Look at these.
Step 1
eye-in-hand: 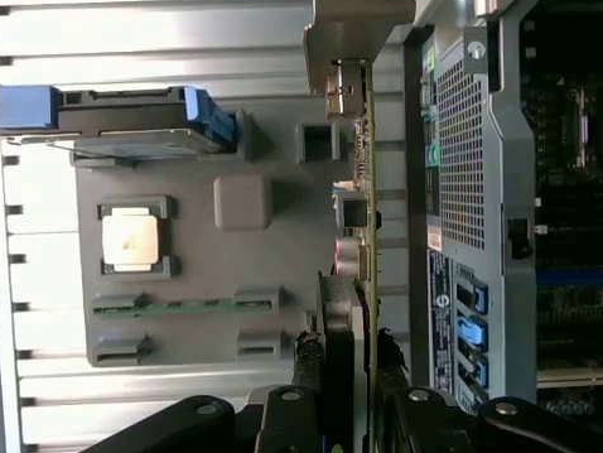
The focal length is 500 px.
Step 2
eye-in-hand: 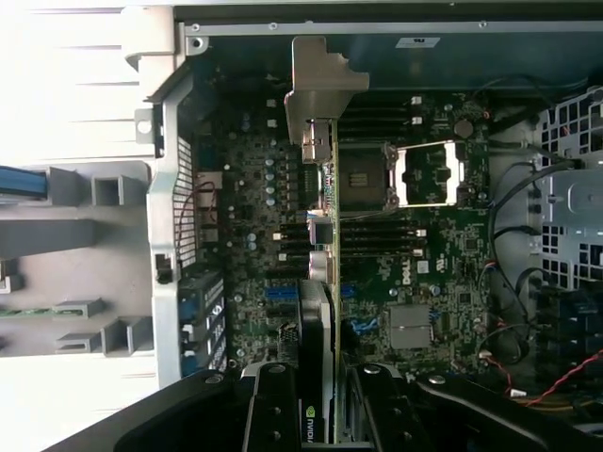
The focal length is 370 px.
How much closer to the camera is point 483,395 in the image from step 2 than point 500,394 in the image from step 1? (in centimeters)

16.0 centimetres

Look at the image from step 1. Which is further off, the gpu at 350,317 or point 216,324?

point 216,324

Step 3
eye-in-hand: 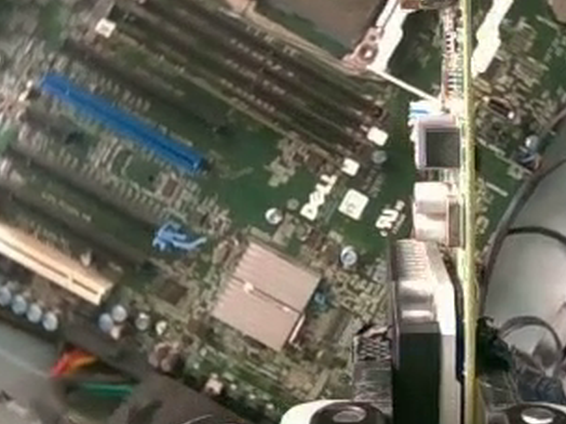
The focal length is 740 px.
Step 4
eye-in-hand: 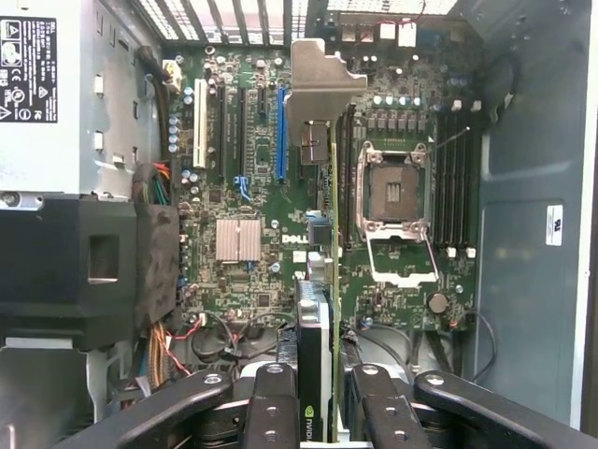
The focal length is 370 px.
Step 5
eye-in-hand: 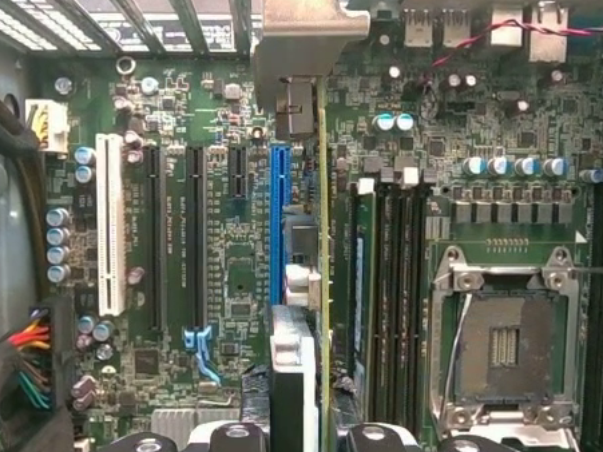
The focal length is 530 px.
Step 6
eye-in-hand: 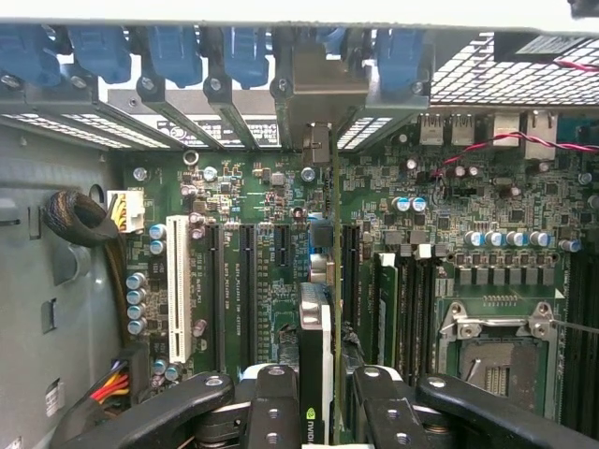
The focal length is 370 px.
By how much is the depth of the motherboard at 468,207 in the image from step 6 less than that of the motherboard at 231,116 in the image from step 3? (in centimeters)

15.9 centimetres

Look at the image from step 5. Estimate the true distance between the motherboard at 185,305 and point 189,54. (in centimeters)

12.3 centimetres

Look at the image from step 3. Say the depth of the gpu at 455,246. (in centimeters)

15.2 centimetres

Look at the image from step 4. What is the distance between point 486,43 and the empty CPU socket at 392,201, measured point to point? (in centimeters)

16.9 centimetres

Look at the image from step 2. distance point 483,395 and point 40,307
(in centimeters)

45.3 centimetres

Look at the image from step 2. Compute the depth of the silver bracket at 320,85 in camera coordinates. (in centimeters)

12.7 centimetres

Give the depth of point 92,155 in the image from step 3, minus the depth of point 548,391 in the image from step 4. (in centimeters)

13.1 centimetres

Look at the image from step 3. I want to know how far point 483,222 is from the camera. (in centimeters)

37.8 centimetres

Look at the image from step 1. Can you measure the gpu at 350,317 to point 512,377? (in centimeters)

14.7 centimetres

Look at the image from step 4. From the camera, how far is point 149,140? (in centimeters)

34.5 centimetres

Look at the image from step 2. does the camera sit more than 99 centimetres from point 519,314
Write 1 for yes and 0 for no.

0

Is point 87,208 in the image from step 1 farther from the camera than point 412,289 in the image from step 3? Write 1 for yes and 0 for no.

1

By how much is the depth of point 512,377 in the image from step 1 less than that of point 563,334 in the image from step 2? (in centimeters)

8.6 centimetres

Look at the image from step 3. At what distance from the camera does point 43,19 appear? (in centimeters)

39.2 centimetres

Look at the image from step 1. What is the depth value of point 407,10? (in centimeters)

11.8 centimetres

